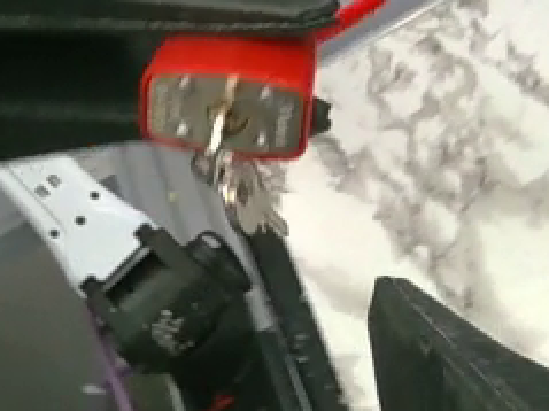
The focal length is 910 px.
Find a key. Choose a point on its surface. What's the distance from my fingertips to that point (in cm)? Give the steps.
Where the fingertips would meet: at (157, 299), depth ≈ 14.9 cm
Key: at (242, 88), depth ≈ 17.3 cm
Forward = object depth - fingertip depth = 17.3 - 14.9 = 2.4 cm
Right of the fingertips ≈ 1.5 cm
Down from the fingertips ≈ -3.7 cm
Distance = √(forward² + right² + down²) = √(2.4² + 1.5² + (-3.7)²) = 4.7 cm
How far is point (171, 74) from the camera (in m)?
0.17
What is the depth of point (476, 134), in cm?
68.5
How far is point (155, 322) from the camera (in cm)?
54.9
